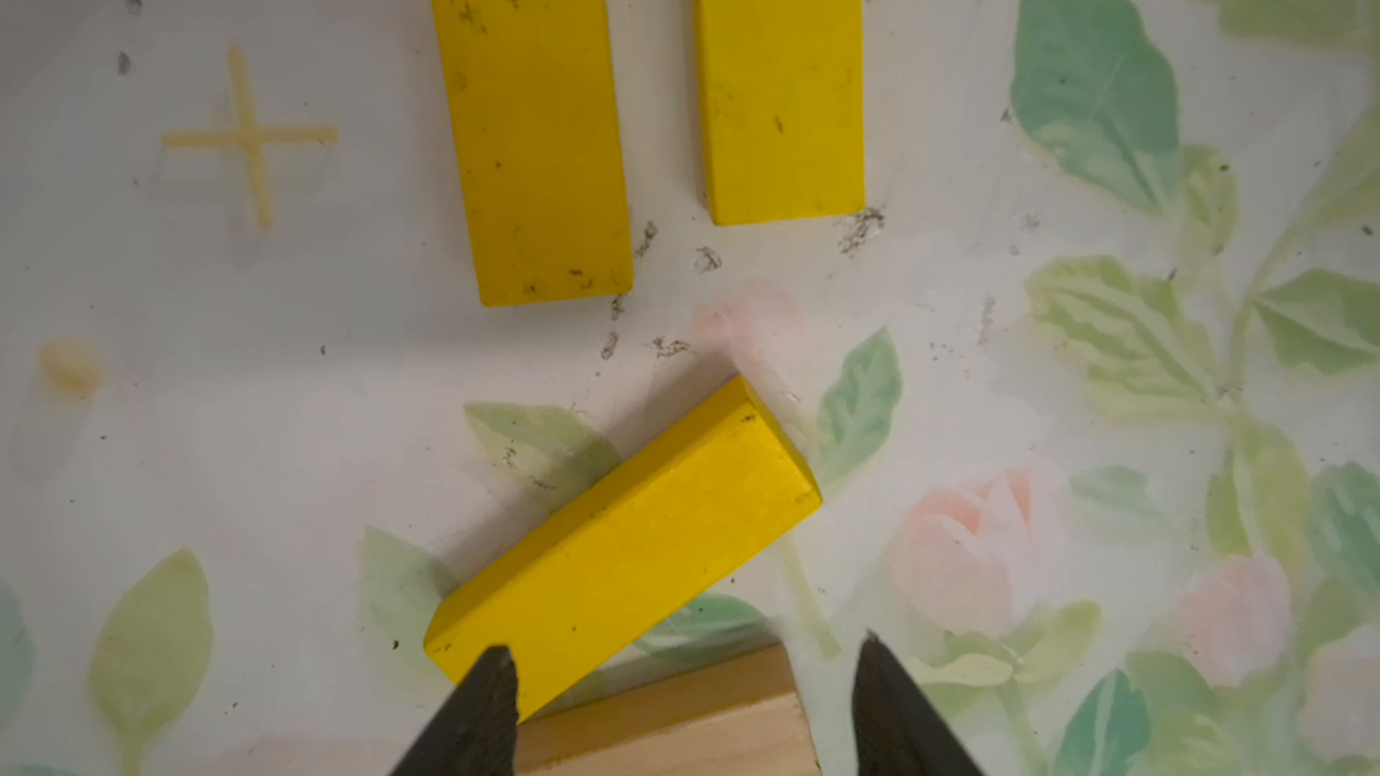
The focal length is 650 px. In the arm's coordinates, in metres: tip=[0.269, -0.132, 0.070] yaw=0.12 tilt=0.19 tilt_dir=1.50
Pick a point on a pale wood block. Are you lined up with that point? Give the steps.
Pale wood block: pixel (657, 759)
Spot straight below the gripper: (684, 505)
Gap right in the picture ≈ -0.007 m
Gap up in the picture ≈ -0.067 m
Picture right, in the arm's axes = (cos(yaw), sin(yaw)) = (cos(0.12), sin(0.12)) = (0.993, 0.120)
Picture up, in the arm's axes = (-sin(yaw), cos(yaw)) = (-0.120, 0.993)
Move = gap right × picture right + gap up × picture up = -0.007 × (0.993, 0.120) + (-0.067) × (-0.120, 0.993) = (0.001, -0.067) m
Target = tip + move = (0.269, -0.132) + (0.001, -0.067) = (0.270, -0.199) m
Length of the move = √(0.001² + (-0.067)²) = 0.067 m
Lined up (within 0.02 m)? 0.067 ≥ 0.02, so no
